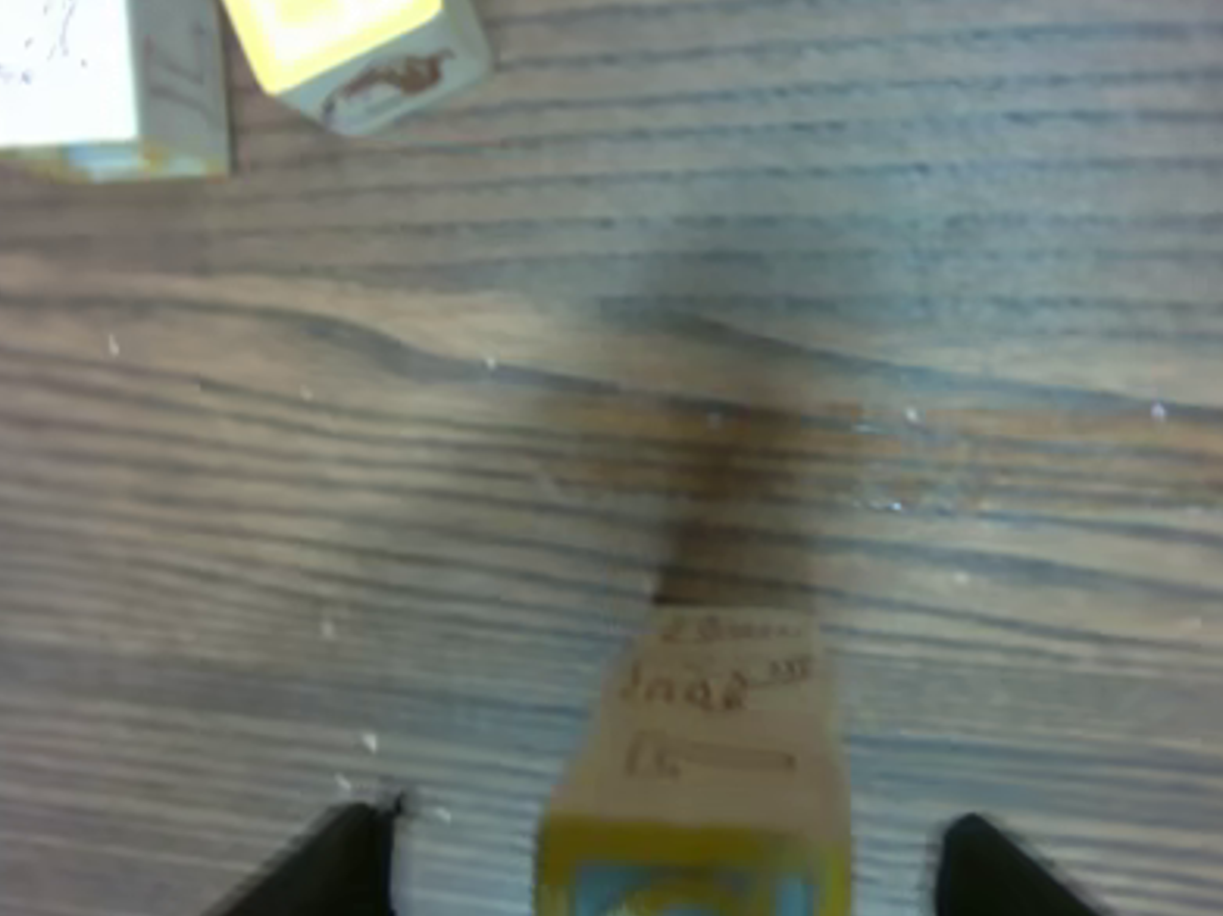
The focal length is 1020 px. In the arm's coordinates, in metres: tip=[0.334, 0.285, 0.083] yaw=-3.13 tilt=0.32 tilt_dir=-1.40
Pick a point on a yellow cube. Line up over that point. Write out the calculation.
Yellow cube: at (348, 7)
Going straight down, the gripper lands at: (689, 865)
Error right in the picture ≈ -0.054 m
Error up in the picture ≈ 0.099 m
Picture right, in the arm's axes = (cos(yaw), sin(yaw)) = (cos(-3.13), sin(-3.13)) = (-1.000, -0.012)
Picture up, in the arm's axes = (-sin(yaw), cos(yaw)) = (0.012, -1.000)
Move = error right × picture right + error up × picture up = -0.054 × (-1.000, -0.012) + 0.099 × (0.012, -1.000) = (0.055, -0.098) m
New position = tip + move = (0.334, 0.285) + (0.055, -0.098) = (0.389, 0.187) m
Distance to move = √(0.055² + (-0.098)²) = 0.112 m
Lined up before moving (within 0.02 m)? 0.112 ≥ 0.02, so no
